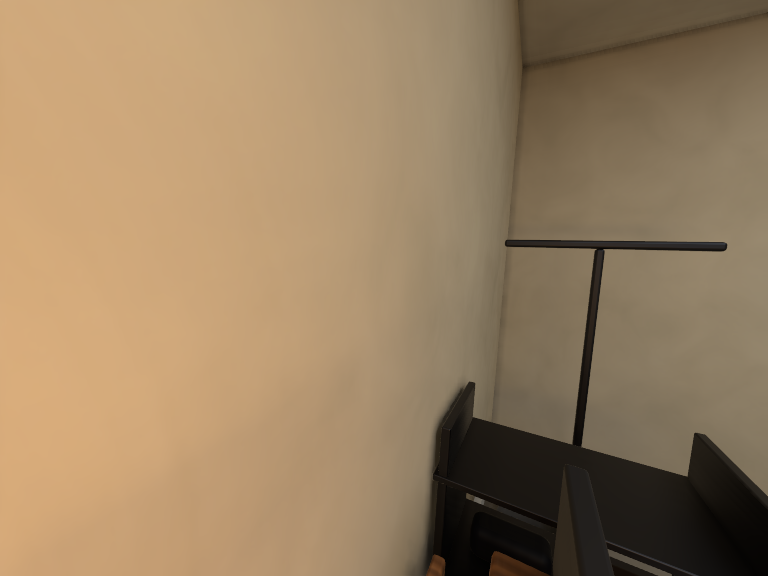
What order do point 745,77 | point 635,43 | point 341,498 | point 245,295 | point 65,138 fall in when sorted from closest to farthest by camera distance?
point 65,138 → point 245,295 → point 341,498 → point 745,77 → point 635,43

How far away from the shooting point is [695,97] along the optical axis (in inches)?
63.58

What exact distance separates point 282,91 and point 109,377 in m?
0.237

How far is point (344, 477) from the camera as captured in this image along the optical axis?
15.28 inches

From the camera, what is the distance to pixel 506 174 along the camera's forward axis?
5.584 feet

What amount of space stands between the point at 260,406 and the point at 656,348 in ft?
7.556

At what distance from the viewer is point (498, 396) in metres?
2.185

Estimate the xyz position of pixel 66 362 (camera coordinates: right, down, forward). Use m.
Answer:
(-0.155, 0.036, 0.144)

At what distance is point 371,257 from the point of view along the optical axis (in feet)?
1.315

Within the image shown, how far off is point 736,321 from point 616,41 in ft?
5.611

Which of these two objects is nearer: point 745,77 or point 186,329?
point 186,329

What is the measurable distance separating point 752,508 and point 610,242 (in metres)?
0.765

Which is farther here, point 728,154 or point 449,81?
point 728,154

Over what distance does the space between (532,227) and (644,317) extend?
2.765 feet

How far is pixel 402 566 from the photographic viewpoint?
636mm

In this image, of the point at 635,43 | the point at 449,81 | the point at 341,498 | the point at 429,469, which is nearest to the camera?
the point at 341,498

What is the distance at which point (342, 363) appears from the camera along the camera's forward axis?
0.360 meters

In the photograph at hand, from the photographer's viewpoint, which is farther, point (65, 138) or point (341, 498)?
point (341, 498)

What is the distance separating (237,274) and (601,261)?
48.62 inches

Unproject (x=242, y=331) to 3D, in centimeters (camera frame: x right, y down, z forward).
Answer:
(-11.1, 3.4, 23.1)

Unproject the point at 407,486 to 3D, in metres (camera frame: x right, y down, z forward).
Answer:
(0.049, 0.416, 0.619)

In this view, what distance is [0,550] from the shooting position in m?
0.131

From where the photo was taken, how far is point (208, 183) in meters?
0.198
